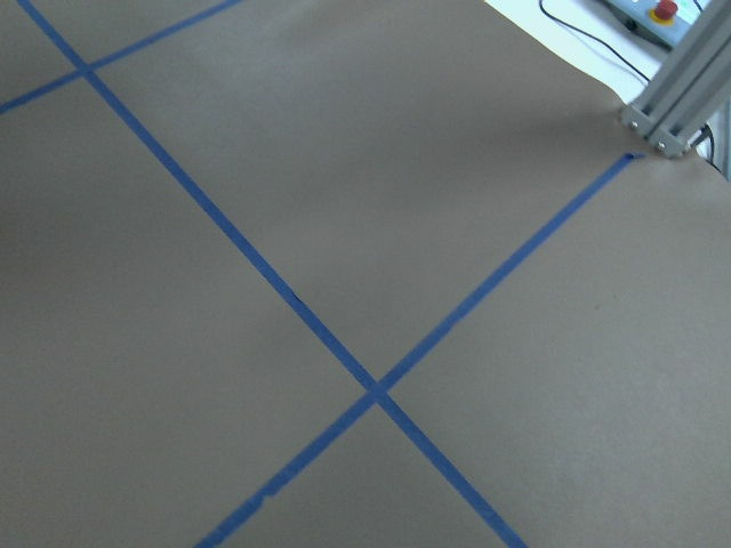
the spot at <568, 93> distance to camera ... 547 mm
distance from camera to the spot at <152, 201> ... 437 mm
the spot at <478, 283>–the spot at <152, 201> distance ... 277 mm
